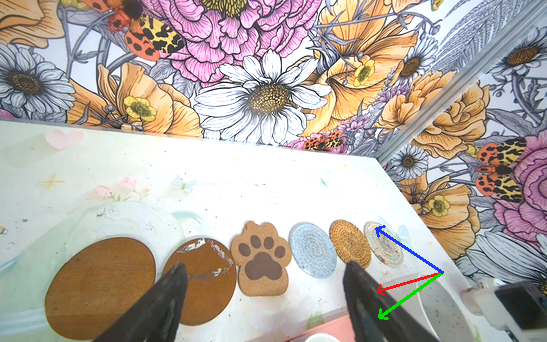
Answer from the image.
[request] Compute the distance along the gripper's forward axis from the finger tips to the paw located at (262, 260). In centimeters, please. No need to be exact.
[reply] 17
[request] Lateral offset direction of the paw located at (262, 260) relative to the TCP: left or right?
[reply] left
